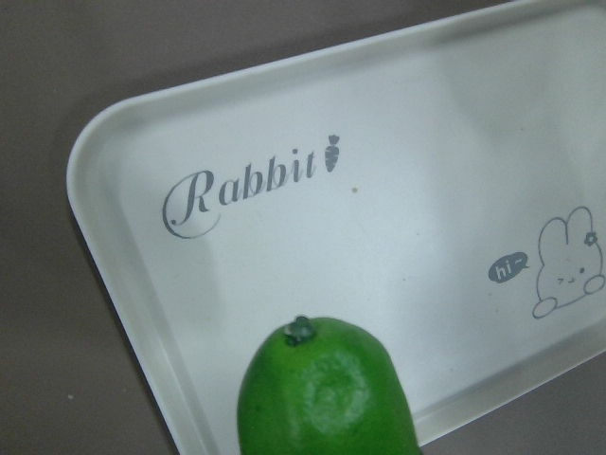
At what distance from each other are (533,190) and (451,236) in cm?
5.8

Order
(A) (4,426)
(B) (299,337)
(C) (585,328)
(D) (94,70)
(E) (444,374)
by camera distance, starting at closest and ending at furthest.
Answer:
1. (B) (299,337)
2. (D) (94,70)
3. (A) (4,426)
4. (E) (444,374)
5. (C) (585,328)

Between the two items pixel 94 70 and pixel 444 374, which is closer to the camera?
pixel 94 70

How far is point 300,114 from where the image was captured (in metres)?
0.20

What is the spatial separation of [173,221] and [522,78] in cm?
19.4

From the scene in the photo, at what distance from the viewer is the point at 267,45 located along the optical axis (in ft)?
0.63

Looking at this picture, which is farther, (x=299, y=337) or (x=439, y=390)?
(x=439, y=390)

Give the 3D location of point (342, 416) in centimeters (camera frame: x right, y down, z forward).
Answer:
(1.1, 5.1, 12.0)

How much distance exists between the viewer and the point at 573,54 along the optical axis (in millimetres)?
240

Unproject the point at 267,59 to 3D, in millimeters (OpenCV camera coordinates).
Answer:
(-16, -75, 194)

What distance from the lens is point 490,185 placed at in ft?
0.80

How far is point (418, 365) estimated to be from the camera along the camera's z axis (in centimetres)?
25.8

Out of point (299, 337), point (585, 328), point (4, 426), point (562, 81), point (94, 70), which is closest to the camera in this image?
point (299, 337)

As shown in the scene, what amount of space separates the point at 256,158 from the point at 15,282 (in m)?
0.11

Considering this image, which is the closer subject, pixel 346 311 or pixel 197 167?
pixel 197 167

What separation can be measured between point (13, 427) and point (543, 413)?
315 millimetres

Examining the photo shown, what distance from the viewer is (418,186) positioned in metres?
0.23

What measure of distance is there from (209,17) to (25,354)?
0.540 feet

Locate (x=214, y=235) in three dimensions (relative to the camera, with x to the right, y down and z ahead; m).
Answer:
(-0.041, 0.003, 0.203)

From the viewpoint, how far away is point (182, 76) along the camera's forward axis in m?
0.18

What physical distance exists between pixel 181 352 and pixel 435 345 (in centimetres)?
14.4

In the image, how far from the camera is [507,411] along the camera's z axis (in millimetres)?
289

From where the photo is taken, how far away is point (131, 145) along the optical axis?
0.603 feet
